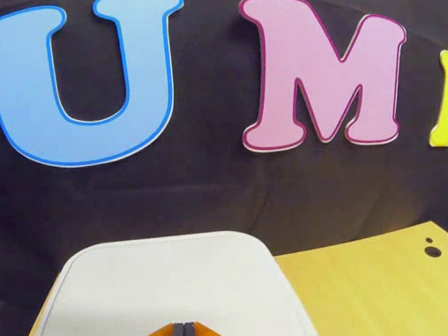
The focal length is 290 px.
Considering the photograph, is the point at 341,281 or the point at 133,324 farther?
the point at 341,281

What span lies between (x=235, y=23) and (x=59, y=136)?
1.092 feet

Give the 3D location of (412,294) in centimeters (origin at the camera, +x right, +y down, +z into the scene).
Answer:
(45.8, 31.2, 48.8)

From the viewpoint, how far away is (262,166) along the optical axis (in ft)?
1.694

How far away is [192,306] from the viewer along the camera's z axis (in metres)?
0.192

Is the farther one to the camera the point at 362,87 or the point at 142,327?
the point at 362,87

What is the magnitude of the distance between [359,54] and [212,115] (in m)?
0.305

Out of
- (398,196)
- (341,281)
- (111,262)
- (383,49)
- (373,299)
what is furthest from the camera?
(398,196)

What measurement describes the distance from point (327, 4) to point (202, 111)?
12.36 inches

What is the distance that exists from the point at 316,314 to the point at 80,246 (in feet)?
1.693

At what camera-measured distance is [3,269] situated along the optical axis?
461 mm

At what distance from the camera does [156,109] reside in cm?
40.9

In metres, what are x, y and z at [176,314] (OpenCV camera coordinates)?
(-0.033, 0.124, 0.183)

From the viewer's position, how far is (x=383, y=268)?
0.594 meters

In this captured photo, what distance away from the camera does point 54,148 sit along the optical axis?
38.9 cm

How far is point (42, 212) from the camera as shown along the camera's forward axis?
44.4 centimetres

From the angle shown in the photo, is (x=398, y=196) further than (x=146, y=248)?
Yes

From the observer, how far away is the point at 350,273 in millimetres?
593

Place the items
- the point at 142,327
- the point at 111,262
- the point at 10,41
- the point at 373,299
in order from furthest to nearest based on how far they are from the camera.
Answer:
the point at 373,299 > the point at 10,41 > the point at 111,262 > the point at 142,327

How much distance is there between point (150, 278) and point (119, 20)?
379 millimetres

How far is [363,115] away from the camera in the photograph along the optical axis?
49.9 cm

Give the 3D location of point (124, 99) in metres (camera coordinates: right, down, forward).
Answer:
(-0.143, -0.119, 0.389)

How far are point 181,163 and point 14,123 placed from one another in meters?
0.290
